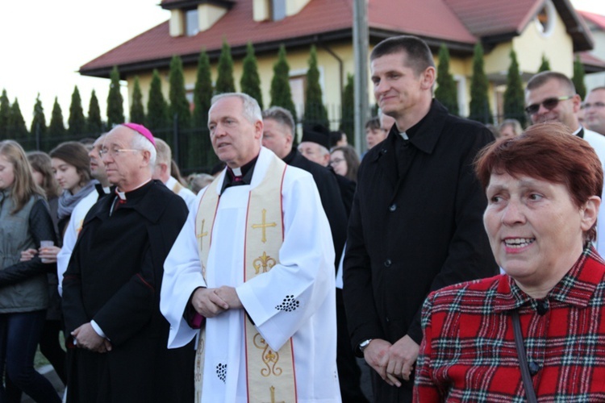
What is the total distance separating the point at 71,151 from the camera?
274 inches

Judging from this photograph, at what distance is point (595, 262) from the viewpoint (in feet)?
8.12

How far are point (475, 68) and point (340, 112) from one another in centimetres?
426

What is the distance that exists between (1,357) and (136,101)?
17.8 meters

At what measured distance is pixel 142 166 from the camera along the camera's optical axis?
5520 mm

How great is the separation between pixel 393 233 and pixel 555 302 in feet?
4.71

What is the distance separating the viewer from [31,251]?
6.57m

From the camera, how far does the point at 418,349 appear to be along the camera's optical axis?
3.51 m

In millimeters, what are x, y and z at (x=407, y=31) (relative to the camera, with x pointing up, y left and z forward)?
(5357, -3305, 25016)

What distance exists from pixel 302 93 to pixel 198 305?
72.0 feet

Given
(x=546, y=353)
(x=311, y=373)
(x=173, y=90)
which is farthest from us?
(x=173, y=90)

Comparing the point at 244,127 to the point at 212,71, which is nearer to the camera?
the point at 244,127

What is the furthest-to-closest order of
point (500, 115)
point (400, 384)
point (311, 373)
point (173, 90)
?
point (173, 90), point (500, 115), point (311, 373), point (400, 384)

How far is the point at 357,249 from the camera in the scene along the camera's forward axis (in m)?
4.15

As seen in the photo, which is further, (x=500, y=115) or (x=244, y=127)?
(x=500, y=115)

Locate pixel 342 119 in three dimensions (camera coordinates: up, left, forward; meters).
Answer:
(1.83, -0.89, 17.78)

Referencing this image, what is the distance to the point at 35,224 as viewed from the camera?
6660 mm

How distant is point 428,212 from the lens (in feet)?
12.3

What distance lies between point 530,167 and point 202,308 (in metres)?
2.47

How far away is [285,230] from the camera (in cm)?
459

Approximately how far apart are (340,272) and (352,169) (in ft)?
7.13

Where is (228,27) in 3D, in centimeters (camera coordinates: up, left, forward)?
(619, 262, 2825)

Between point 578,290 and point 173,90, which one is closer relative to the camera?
point 578,290
